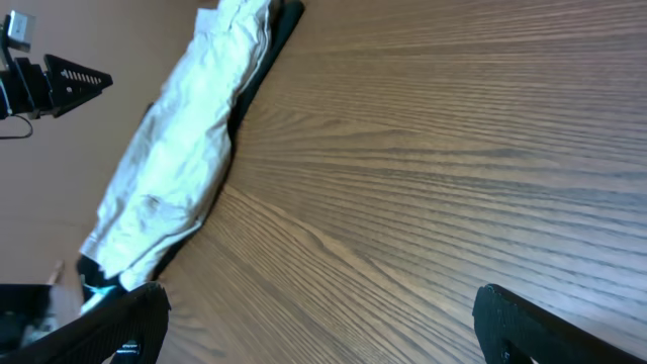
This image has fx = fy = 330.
Say the depth of pixel 327,146. (Unit: m) Use a full sentence. Answer: The photo places pixel 327,146 at a depth of 0.367 m.
Tell me the distance between pixel 142,214 and pixel 578,105. (Unit: m) Use a full sentence. Answer: A string stretched from pixel 142,214 to pixel 578,105 would measure 0.551 m.
Say which is more distant from the camera: pixel 349,194 or pixel 502,323. Use a full sentence. Answer: Of pixel 349,194 and pixel 502,323, the more distant from the viewpoint is pixel 349,194.
Figure out whether pixel 578,105 or pixel 61,146 is nearer the camera. Use a full sentence. Answer: Of pixel 61,146 and pixel 578,105, nearest the camera position is pixel 578,105.
Judge whether pixel 142,214 lies more than 1 m away from the camera. Answer: No.
Could you estimate how far pixel 341,258 is from the camera? (Unit: m) Use a full sentence. Answer: In camera coordinates, pixel 341,258 has a depth of 0.302 m.
Next, the distance between pixel 61,146 and pixel 341,258. (Unit: m) Use a full sentence. Answer: Measured in 3D, the distance from pixel 61,146 to pixel 341,258 is 0.784 m.
